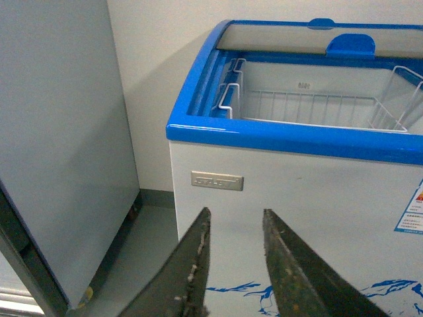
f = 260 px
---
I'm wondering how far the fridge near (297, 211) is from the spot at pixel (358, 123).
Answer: 23.0 inches
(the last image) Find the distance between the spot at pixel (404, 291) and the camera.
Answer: 16.4 inches
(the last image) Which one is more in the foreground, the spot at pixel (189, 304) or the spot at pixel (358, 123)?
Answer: the spot at pixel (189, 304)
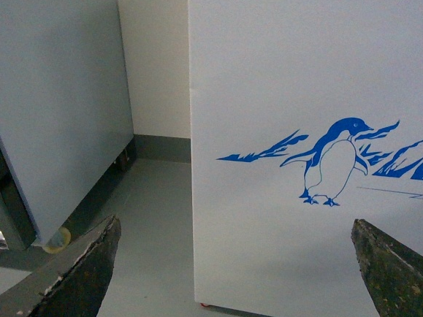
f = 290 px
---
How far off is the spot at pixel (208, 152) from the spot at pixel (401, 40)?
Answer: 9.7 inches
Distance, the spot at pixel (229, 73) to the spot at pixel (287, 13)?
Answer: 3.3 inches
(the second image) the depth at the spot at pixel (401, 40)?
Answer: 11.5 inches
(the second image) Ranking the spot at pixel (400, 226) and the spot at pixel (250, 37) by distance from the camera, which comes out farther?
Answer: the spot at pixel (400, 226)
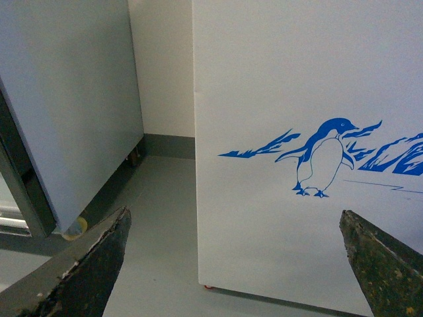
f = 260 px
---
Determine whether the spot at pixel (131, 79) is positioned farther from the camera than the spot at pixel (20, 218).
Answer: yes
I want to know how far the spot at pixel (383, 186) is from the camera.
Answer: 14.8 inches
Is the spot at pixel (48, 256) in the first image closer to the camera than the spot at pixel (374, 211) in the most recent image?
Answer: no
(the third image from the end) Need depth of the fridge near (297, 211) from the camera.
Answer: 14.2 inches
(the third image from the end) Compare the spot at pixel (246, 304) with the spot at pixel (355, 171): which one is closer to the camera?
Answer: the spot at pixel (355, 171)
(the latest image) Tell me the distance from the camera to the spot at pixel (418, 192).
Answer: 14.6 inches
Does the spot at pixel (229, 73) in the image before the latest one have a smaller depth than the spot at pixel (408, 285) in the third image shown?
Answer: no
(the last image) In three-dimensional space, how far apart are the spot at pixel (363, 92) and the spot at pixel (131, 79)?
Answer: 30.6 inches
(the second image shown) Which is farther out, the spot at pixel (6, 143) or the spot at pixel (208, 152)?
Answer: the spot at pixel (6, 143)
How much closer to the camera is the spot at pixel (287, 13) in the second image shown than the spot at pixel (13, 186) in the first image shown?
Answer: 8.7 inches
